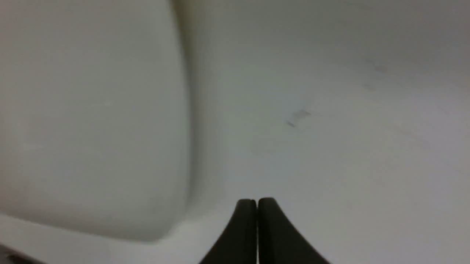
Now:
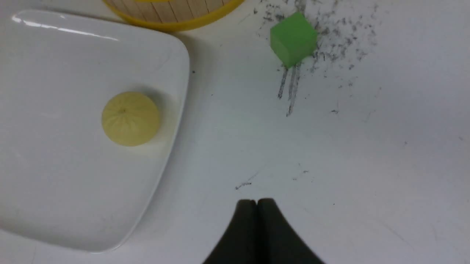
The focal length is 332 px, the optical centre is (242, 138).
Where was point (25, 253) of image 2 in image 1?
[93, 250]
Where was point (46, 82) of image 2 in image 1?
[52, 59]
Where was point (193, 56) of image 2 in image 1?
out of view
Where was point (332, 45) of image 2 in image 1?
out of view
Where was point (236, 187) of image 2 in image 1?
[299, 130]
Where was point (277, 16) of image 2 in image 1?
out of view
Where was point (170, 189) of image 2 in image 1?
[217, 151]
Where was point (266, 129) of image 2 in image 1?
[323, 35]
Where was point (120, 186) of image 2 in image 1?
[160, 160]
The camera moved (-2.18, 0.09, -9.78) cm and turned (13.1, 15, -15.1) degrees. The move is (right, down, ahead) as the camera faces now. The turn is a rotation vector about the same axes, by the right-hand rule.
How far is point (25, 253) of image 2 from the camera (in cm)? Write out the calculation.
In image 1: (93, 250)
Lens distortion: small
Without the rotation = (93, 250) rotated by (-13.1, -15, 15.1) degrees = (-100, 304)
Shift in x = -100 - 25 = -125 px
Pixels from centre = -100 - 242 = -342 px
Depth = (focal length · move right - pixels from centre · move ahead) / shift = (332 · (-2.18) - (-342) · (-9.78)) / (-125) = (-723.76 - 3344.76) / (-125) = -4068.52 / (-125) = 32.5 cm
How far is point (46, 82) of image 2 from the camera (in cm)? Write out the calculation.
In image 1: (52, 59)
Lens distortion: small
Without the rotation = (52, 59) rotated by (-13.1, -15, 15.1) degrees = (-48, 62)
Shift in x = -48 - 46 = -94 px
Pixels from centre = -48 - 242 = -290 px
Depth = (focal length · move right - pixels from centre · move ahead) / shift = (332 · (-2.18) - (-290) · (-9.78)) / (-94) = (-723.76 - 2836.2) / (-94) = -3559.96 / (-94) = 37.9 cm
